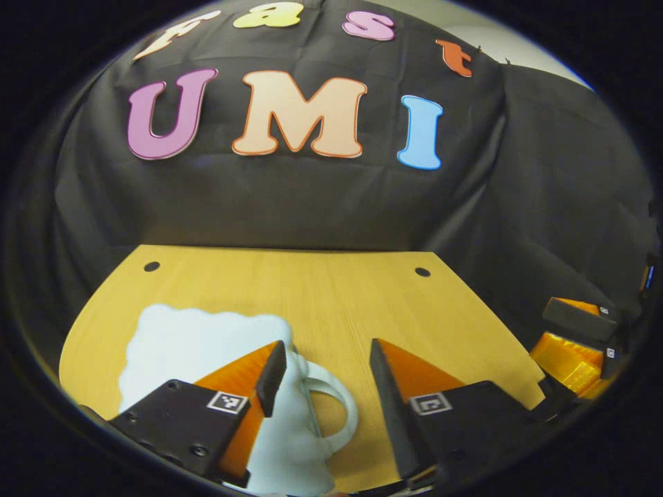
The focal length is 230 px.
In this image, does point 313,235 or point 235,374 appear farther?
point 313,235

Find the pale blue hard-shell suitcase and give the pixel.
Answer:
(193,344)

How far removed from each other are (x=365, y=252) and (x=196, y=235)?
21.40 inches

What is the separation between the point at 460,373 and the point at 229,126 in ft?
2.70

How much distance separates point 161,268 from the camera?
48.8cm

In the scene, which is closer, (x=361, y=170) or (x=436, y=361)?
(x=436, y=361)

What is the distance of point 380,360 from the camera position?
112mm

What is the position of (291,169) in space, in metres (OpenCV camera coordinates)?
(-0.103, -0.234, 0.536)

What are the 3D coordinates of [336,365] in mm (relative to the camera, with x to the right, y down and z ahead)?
(9, 230, 334)

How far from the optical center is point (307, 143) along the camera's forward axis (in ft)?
1.65

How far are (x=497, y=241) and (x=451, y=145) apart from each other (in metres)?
0.47

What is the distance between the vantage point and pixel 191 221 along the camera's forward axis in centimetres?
55.8

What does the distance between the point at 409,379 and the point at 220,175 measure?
2.000ft

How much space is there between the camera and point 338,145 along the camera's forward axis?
1.701 feet

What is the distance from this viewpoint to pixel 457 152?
573 millimetres

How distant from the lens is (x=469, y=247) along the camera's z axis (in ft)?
2.48

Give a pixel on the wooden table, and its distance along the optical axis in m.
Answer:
(318, 290), 0.515 m

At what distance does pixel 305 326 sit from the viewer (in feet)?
1.35

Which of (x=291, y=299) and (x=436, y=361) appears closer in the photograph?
(x=436, y=361)
